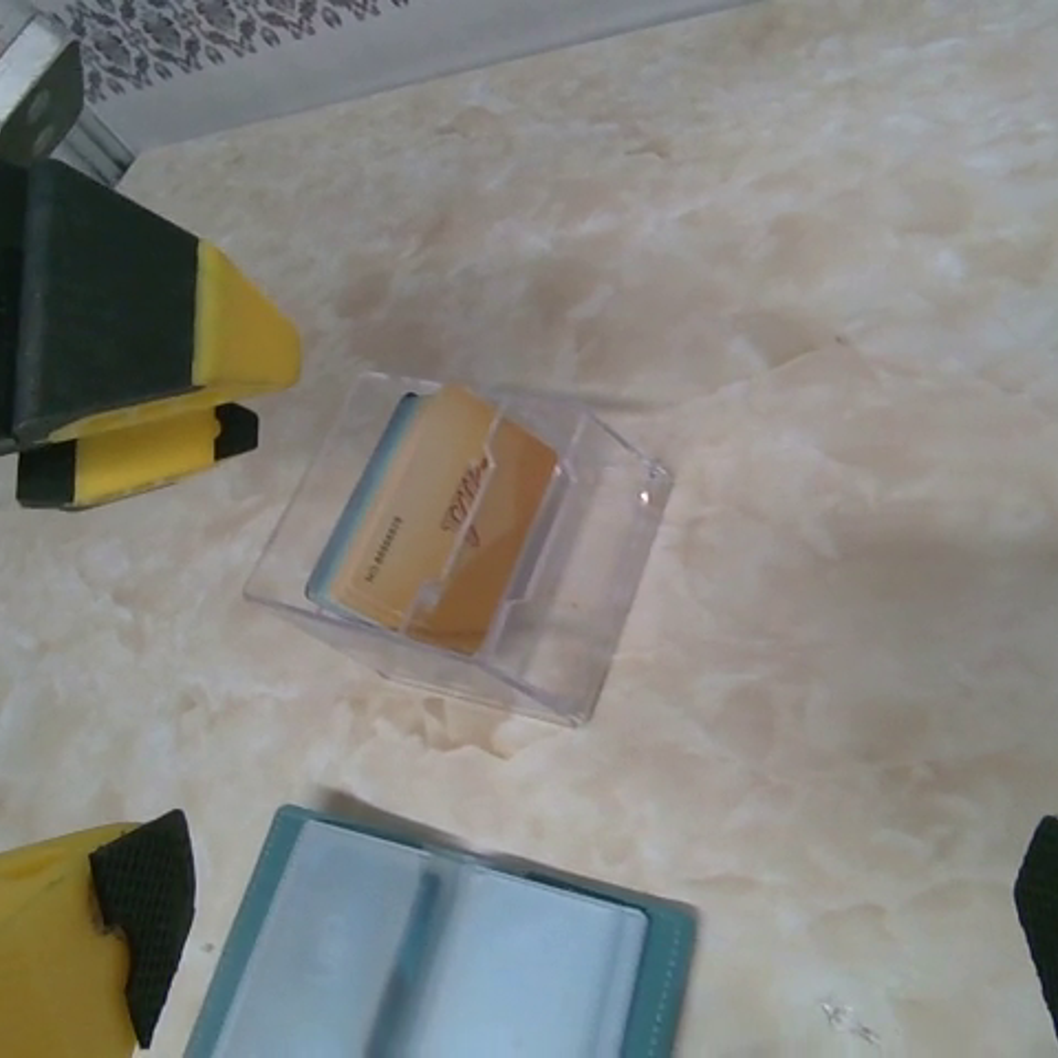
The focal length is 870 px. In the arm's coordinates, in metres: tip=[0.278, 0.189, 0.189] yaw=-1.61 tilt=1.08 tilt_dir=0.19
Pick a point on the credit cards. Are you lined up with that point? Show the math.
Credit cards: at (444, 527)
Going straight down, the gripper lands at: (863, 1007)
Error right in the picture ≈ -0.110 m
Error up in the picture ≈ 0.149 m
Picture right, in the arm's axes = (cos(yaw), sin(yaw)) = (cos(-1.61), sin(-1.61)) = (-0.039, -0.999)
Picture up, in the arm's axes = (-sin(yaw), cos(yaw)) = (0.999, -0.039)
Move = error right * picture right + error up * picture up = -0.110 * (-0.039, -0.999) + 0.149 * (0.999, -0.039) = (0.153, 0.104) m
Target = tip + move = (0.278, 0.189) + (0.153, 0.104) = (0.431, 0.293) m
Length of the move = sqrt(0.153^2 + 0.104^2) = 0.185 m
Lined up (within 0.02 m)? 0.185 >= 0.02, so no
